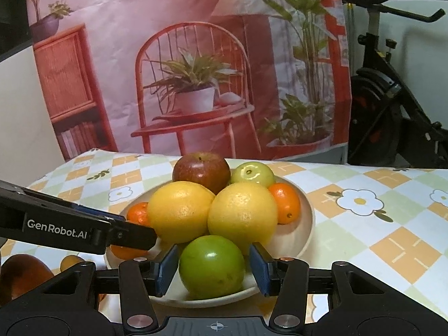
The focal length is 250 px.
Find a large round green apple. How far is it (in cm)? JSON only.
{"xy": [211, 262], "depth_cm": 15.1}
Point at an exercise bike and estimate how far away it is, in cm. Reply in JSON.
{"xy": [382, 134], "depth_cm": 95.6}
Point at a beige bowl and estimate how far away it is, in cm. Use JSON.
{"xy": [291, 238], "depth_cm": 21.3}
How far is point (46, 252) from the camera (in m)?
0.255
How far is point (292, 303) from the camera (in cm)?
6.6
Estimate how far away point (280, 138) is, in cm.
100.7
